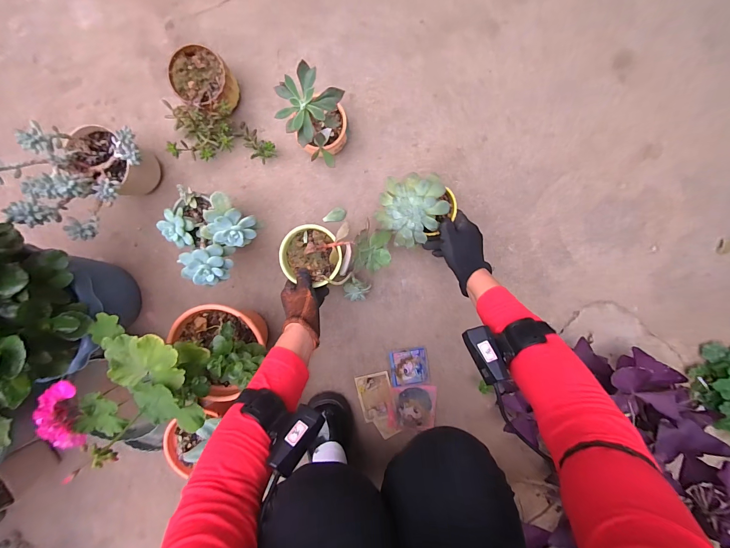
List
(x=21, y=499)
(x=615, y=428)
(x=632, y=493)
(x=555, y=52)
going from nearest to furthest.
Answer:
(x=632, y=493) → (x=615, y=428) → (x=555, y=52) → (x=21, y=499)

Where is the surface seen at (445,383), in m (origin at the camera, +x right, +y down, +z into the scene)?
(0.176, 0.239, 0.673)

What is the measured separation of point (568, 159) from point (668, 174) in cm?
19.0

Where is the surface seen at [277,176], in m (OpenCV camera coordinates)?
(-0.178, -0.198, 0.626)

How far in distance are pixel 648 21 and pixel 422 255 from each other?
1.881 feet

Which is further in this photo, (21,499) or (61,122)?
(21,499)

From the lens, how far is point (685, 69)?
1.861ft

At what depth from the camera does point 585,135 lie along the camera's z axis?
0.596 meters

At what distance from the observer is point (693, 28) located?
0.555m

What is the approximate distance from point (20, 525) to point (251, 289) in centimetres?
79.9

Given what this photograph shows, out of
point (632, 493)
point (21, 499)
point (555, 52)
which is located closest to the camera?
point (632, 493)

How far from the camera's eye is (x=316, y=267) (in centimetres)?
55.5

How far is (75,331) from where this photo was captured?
45.0cm

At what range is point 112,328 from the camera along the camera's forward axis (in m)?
0.459

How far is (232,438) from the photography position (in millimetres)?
337

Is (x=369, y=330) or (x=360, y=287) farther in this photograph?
(x=369, y=330)

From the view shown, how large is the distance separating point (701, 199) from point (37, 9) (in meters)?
1.326

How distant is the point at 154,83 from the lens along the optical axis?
2.013 feet

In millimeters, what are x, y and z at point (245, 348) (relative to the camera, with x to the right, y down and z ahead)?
(-196, 122, 507)

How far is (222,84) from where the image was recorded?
53.6cm

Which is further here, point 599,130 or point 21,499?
point 21,499

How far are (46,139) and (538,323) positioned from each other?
73.7 centimetres

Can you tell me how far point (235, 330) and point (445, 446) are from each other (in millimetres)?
403
